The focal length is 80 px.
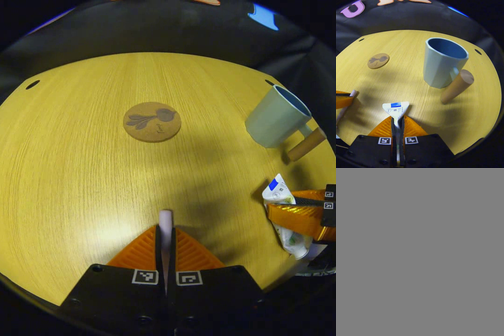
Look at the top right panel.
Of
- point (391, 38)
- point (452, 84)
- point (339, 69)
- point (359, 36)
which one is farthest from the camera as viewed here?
point (359, 36)

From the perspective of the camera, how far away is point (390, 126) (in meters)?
0.087

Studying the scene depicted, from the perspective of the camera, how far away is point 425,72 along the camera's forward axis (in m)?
0.170

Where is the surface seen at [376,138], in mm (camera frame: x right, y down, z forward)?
(-40, 67, 50)

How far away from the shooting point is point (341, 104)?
0.097 m

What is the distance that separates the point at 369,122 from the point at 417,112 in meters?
0.123

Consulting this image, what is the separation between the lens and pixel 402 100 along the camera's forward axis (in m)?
0.172

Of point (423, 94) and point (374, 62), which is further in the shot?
point (374, 62)

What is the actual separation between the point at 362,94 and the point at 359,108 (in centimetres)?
4.9

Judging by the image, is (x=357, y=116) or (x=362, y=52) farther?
(x=362, y=52)

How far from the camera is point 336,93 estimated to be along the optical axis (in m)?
0.100

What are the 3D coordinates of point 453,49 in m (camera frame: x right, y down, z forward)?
(0.081, -0.085, 0.139)

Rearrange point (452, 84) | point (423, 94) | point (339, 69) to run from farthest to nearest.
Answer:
1. point (339, 69)
2. point (423, 94)
3. point (452, 84)

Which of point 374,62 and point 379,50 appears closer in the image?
point 374,62

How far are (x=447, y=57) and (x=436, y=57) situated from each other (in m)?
0.019

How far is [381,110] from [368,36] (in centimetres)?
68.0

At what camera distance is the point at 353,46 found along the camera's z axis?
12.97 inches

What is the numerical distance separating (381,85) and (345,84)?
0.161 m

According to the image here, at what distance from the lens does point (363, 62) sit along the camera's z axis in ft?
0.763

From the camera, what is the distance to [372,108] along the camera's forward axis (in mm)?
151

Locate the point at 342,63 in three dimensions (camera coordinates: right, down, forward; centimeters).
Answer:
(-42.5, -15.0, 23.7)

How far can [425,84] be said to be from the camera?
19.7 cm

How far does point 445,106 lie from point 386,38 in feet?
1.604
